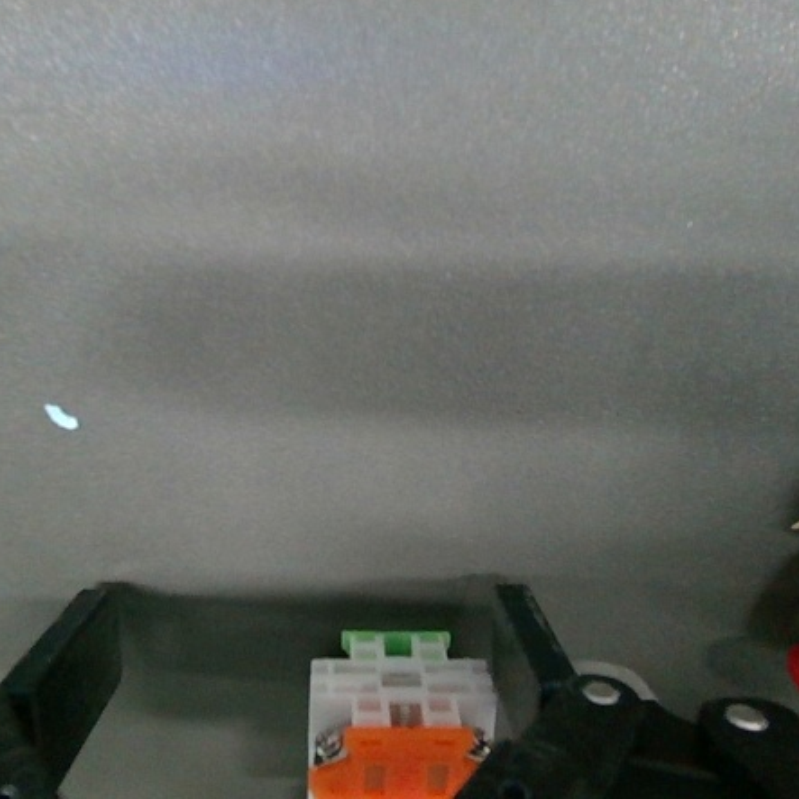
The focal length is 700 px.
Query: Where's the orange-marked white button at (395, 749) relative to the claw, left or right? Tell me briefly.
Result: Right, that's it.
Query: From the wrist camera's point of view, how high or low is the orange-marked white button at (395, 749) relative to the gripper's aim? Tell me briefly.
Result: A correction of 0.005 metres down.
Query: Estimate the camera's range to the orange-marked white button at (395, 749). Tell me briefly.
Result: About 0.130 metres from the camera.
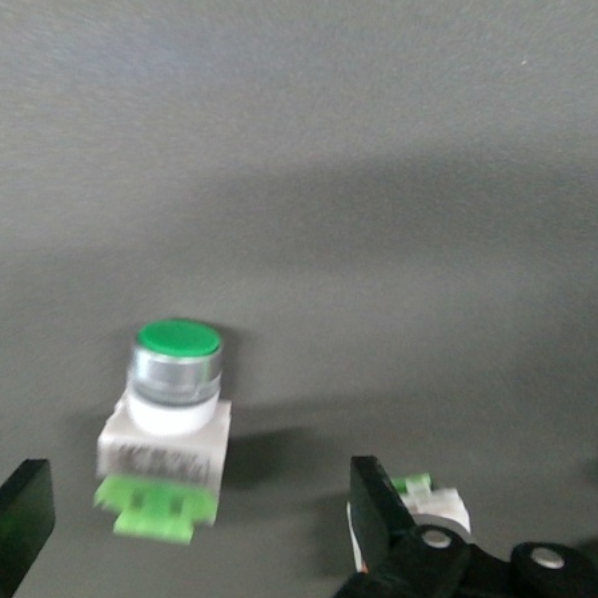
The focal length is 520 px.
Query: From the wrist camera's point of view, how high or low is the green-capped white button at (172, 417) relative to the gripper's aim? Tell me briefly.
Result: A correction of 0.028 metres up.
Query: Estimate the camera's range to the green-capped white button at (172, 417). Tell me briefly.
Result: About 0.152 metres from the camera.
